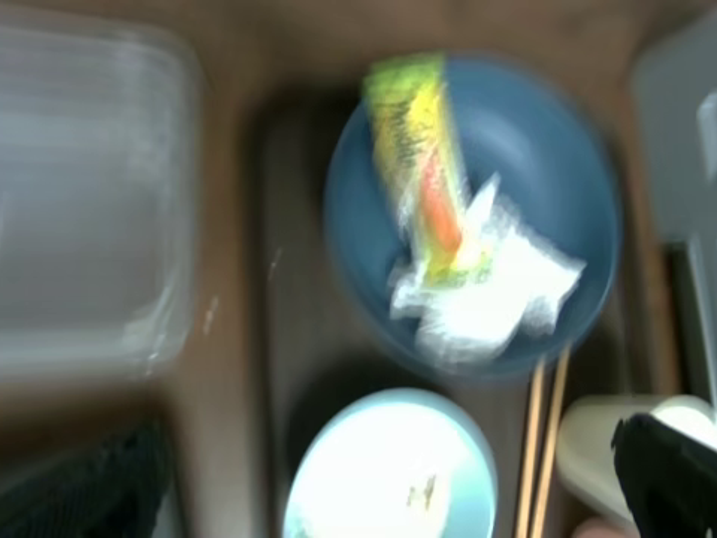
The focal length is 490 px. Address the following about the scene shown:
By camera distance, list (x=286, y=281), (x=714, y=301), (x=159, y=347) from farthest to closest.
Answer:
(x=714, y=301) > (x=286, y=281) > (x=159, y=347)

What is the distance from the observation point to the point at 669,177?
37.1cm

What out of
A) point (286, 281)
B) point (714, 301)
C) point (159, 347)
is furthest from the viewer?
point (714, 301)

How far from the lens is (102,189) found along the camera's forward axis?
0.290 metres

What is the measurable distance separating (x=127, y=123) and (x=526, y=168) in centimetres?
26.3

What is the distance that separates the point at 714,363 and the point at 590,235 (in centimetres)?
14.1

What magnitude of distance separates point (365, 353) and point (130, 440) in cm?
23.3

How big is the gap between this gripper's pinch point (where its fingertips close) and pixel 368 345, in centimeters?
22.2

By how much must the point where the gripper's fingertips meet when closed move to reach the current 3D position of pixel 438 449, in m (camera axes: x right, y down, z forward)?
(0.045, 0.078, 0.203)

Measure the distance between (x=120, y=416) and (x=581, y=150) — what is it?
331 millimetres

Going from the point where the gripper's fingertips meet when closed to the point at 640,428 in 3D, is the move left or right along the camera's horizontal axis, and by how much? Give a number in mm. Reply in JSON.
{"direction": "right", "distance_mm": 45}

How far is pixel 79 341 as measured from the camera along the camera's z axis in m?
0.276

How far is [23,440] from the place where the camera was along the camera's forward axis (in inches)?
10.41

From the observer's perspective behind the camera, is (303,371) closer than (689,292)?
Yes

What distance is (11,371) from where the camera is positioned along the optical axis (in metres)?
0.267

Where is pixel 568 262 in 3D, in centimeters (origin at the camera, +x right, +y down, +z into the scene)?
(14.8, -0.5, 33.3)

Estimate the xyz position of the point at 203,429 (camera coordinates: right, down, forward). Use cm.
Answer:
(-8.9, 9.3, 28.8)

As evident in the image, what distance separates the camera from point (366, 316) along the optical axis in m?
0.306

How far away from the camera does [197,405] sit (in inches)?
11.36

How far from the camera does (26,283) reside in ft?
0.898

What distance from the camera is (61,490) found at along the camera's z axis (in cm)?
7.0

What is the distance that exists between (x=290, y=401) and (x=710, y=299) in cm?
31.2

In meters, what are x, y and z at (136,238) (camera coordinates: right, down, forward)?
(-0.129, -0.018, 0.291)

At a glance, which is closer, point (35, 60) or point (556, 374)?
point (35, 60)

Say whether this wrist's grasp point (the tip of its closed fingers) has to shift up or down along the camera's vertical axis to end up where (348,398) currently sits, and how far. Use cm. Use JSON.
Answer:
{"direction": "down", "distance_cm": 4.8}

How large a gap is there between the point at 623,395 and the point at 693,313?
0.084 metres

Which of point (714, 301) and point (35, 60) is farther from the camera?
point (714, 301)
